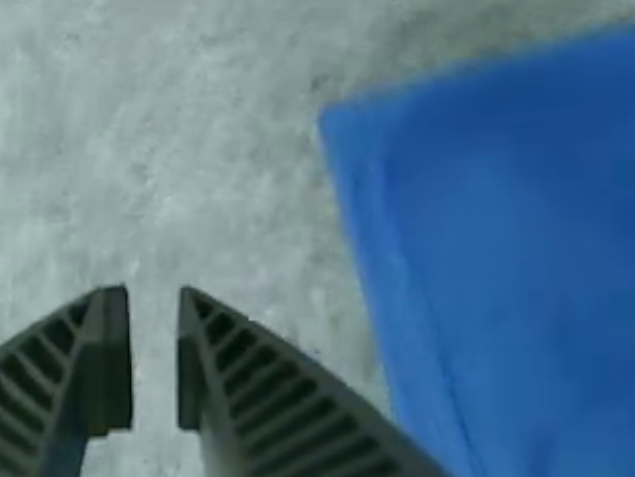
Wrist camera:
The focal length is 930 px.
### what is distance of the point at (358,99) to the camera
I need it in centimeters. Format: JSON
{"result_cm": 32.6}

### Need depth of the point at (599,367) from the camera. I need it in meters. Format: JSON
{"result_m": 0.307}

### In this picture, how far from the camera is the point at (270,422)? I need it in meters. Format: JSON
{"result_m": 0.107}

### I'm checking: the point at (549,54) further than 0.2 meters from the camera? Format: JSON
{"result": true}

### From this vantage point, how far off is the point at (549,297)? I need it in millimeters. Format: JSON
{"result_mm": 312}

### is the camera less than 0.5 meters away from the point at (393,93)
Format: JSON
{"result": true}

